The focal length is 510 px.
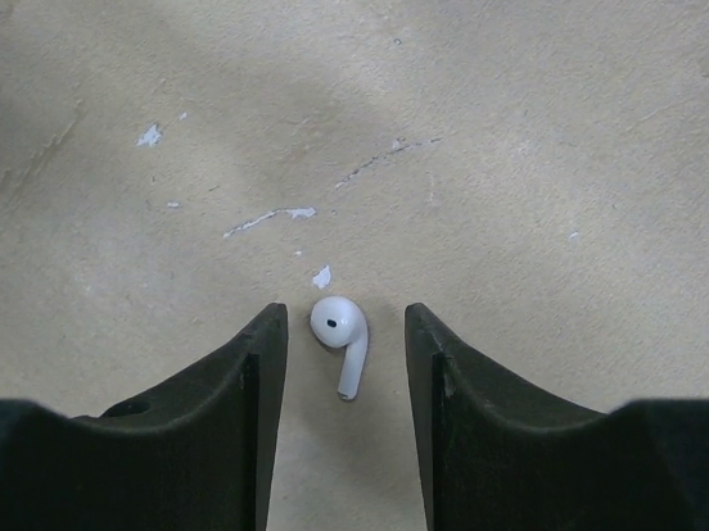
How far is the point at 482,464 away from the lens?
6.2cm

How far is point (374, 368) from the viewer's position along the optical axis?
0.543ft

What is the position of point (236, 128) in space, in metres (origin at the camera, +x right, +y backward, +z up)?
(-0.038, -0.160, 0.044)

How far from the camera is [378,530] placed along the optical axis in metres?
0.169

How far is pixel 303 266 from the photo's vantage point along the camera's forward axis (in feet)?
0.535

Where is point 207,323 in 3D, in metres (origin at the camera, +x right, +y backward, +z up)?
(-0.048, -0.164, -0.019)

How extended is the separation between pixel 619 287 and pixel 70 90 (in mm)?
189

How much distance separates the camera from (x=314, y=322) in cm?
15.8

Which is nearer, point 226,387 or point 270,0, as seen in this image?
point 226,387

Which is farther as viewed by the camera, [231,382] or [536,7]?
[536,7]

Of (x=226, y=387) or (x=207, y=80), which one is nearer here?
(x=226, y=387)

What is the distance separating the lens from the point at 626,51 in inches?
6.24

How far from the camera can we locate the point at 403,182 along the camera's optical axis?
161 millimetres

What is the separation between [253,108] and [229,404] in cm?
10.7

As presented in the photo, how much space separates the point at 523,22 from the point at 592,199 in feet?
0.198

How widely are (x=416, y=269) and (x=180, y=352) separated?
82mm

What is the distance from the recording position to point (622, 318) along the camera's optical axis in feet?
0.538

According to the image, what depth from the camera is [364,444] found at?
16.7 cm

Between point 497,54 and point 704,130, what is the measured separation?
0.232 ft

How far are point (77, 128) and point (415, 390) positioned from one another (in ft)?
0.438

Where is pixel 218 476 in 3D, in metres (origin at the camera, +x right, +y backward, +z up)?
(-0.019, -0.070, -0.029)
